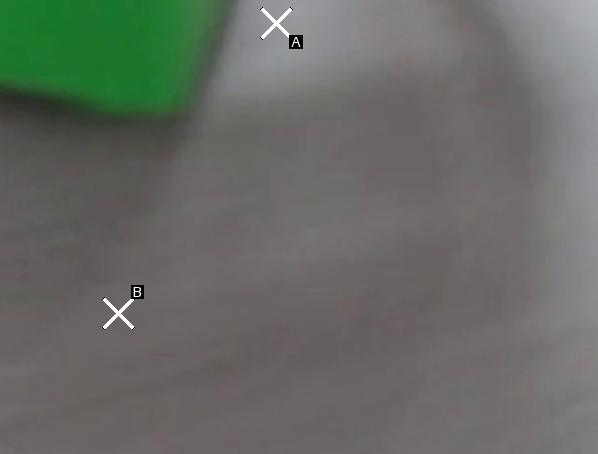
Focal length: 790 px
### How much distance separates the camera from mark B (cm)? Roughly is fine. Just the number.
5

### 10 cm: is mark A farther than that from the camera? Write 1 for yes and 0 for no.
0

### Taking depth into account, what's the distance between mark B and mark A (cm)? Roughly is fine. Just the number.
3

